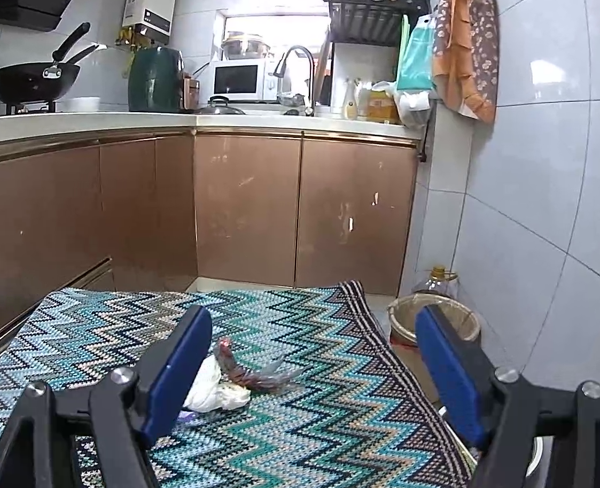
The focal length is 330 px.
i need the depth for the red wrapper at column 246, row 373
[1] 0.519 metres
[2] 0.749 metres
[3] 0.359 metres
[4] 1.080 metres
3
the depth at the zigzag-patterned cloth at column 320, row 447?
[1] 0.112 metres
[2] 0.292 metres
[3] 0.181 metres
2
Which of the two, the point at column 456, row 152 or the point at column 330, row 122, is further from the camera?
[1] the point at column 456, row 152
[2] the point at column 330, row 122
2
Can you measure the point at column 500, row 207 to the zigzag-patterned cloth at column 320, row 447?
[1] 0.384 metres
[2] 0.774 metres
2
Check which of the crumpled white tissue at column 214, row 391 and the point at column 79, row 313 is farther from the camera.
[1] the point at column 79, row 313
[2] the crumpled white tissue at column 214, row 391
1
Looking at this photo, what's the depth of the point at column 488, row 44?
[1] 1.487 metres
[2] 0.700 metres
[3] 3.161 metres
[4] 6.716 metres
2
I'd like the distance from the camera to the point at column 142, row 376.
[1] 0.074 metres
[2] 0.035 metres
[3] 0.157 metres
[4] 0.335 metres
1
